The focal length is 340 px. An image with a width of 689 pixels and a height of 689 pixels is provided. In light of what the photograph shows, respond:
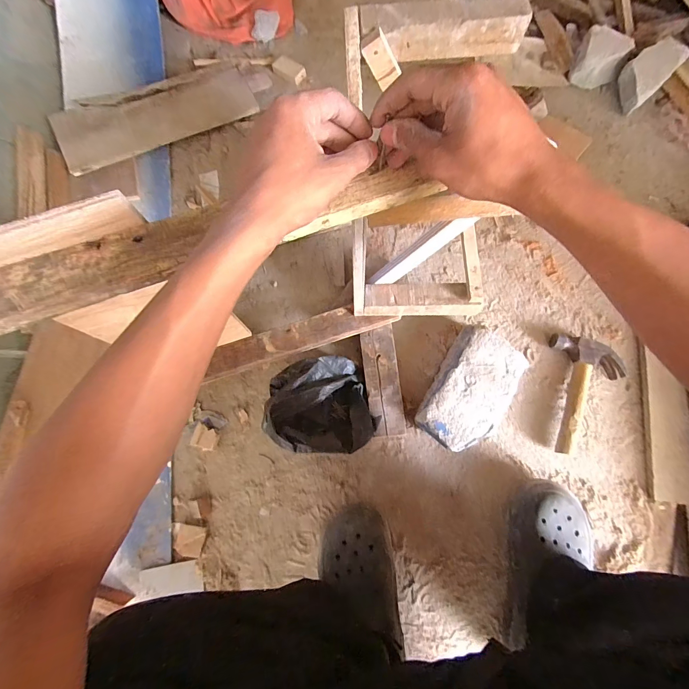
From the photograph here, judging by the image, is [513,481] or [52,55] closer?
[513,481]

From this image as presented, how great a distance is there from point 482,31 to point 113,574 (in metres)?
0.911

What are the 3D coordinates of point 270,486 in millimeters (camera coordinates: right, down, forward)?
(-128, 245, 584)

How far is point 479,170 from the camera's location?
0.231 m

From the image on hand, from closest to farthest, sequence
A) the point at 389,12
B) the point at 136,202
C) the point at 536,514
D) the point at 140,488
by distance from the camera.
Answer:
the point at 140,488 < the point at 389,12 < the point at 536,514 < the point at 136,202

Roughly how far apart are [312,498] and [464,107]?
1.849 ft

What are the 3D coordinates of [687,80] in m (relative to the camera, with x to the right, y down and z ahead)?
(0.741, -0.570, 0.732)

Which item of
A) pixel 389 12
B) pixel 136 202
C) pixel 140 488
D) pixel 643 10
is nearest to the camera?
pixel 140 488

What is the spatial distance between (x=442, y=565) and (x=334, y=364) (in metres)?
0.373

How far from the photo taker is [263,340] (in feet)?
1.910

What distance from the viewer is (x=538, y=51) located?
80.2 cm

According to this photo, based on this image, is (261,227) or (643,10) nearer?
(261,227)

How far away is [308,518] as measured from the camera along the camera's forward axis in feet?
1.864

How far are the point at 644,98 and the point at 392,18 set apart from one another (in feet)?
2.210

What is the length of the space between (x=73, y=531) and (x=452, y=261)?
679 millimetres

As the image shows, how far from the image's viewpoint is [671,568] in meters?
0.551

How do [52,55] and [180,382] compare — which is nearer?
[180,382]

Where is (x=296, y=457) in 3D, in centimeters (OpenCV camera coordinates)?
(-8.4, 19.8, 59.5)

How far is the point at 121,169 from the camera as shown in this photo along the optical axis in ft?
2.396

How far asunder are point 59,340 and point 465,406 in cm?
71.0

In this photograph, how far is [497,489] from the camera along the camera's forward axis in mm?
581

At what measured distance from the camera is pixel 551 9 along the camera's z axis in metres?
0.801

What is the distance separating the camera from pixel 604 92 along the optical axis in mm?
771
